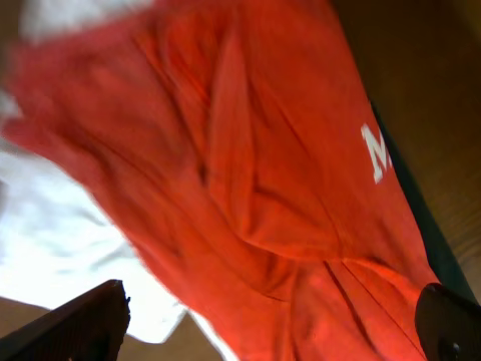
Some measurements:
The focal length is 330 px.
Input: Which way is the white garment at (50,247) from the fingertips, left or right, and how far?
Output: 17.1cm left, more or less.
Input: Advance the TCP 20cm along its approach direction: would it remain short of the white garment at (50,247)? Reply YES or NO.
Output: NO.
